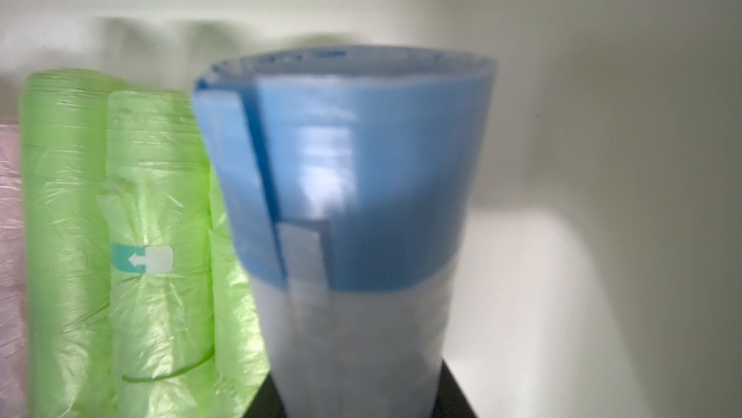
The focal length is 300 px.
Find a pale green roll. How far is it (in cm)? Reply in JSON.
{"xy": [240, 351], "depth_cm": 11.0}
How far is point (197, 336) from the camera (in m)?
0.120
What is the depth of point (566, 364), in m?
0.132
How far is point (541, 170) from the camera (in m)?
0.128
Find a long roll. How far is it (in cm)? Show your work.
Position in the image: (157, 197)
Edge pixels: (112, 266), (209, 262)
Size in pixels = sqrt((209 - 112)^2 + (266 - 262)^2) = 97 px
True size: about 3.7 cm
Distance from the camera = focal length * true size / size in pixels = 300 * 3.7 / 97 = 11.4 cm
